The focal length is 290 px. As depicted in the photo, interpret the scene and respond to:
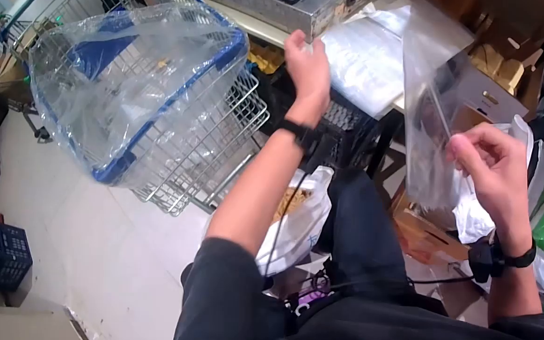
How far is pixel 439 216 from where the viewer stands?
778 mm

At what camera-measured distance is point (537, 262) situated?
47.0 centimetres

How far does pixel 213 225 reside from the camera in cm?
37.0

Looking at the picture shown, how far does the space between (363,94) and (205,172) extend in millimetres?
431

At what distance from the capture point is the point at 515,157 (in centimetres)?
21.8

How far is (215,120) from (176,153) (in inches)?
4.24

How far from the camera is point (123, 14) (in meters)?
0.576

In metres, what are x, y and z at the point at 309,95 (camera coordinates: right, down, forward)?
(0.052, -0.108, 0.407)

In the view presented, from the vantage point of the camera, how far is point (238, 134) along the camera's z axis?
0.733 meters

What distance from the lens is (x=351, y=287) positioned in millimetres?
565

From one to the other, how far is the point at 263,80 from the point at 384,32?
43.2cm

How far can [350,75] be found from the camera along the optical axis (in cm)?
54.9

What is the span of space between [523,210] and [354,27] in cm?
53.3

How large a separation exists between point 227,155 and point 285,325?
1.445 feet

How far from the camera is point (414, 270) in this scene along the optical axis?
1.104m

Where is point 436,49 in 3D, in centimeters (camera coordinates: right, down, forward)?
(36.7, -28.7, 54.7)

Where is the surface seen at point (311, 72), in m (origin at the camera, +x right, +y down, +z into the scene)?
(0.056, -0.147, 0.411)
